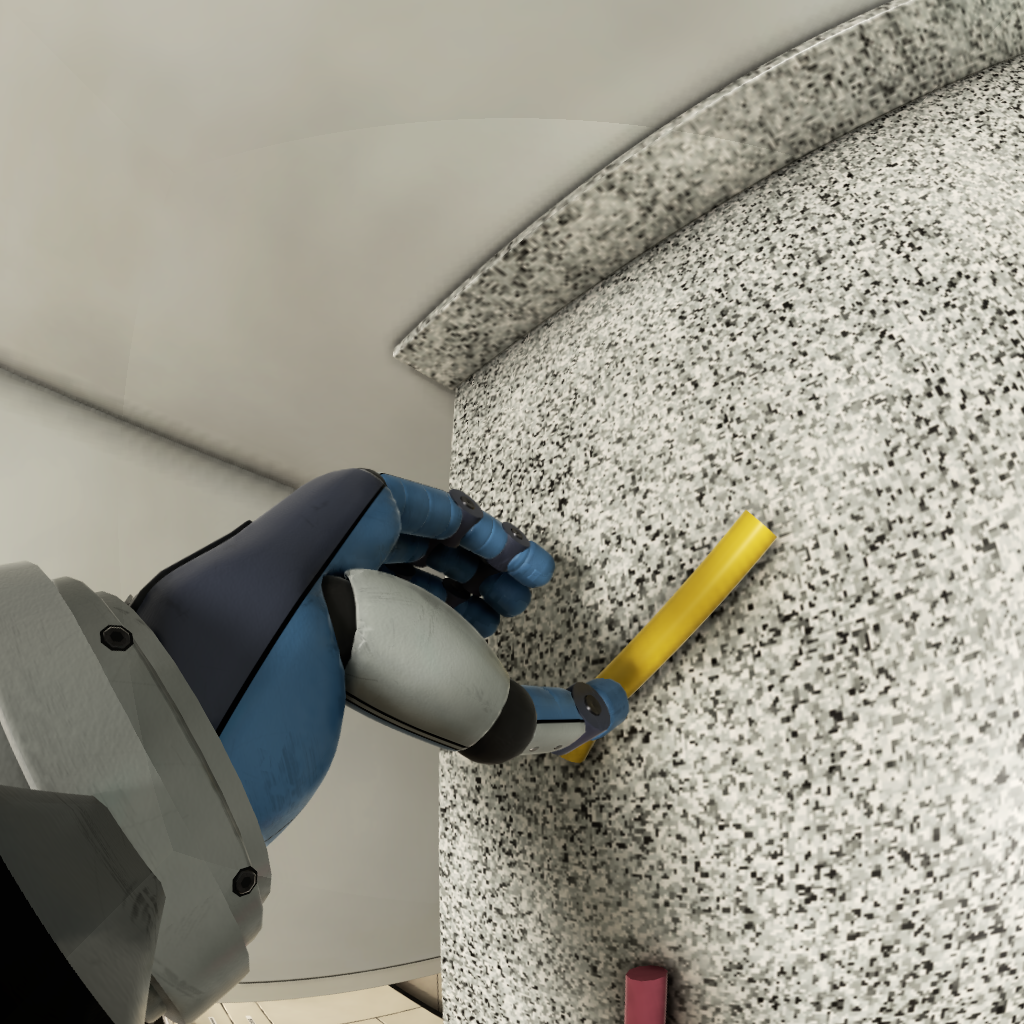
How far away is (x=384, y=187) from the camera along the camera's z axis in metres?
0.24

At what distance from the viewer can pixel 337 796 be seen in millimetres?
442

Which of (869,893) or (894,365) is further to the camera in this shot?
(894,365)

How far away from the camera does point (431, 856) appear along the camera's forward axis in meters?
0.48

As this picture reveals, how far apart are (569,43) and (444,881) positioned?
44.3 centimetres

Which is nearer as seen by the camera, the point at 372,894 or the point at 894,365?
the point at 894,365

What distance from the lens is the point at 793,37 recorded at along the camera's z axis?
0.14m

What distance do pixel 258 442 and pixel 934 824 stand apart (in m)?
0.56

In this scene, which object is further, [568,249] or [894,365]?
[568,249]

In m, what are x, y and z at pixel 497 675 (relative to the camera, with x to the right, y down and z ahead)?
(-0.003, 0.030, 0.089)

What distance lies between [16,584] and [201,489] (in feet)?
1.65

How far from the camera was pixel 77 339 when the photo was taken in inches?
11.95

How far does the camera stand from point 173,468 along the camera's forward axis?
438mm

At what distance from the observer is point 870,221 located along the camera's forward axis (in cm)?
16.4

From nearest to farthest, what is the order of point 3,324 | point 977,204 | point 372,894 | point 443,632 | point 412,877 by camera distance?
point 443,632 → point 977,204 → point 3,324 → point 372,894 → point 412,877

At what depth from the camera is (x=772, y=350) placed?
192 mm

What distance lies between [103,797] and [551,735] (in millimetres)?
86

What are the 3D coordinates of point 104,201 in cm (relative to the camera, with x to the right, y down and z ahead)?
(-26.7, -20.4, 20.6)

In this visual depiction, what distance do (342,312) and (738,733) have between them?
345 mm

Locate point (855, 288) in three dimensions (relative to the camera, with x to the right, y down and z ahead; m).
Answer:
(0.148, -0.096, 0.166)

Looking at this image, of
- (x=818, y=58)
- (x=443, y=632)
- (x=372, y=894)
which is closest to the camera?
(x=443, y=632)

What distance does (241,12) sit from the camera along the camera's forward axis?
0.428 ft
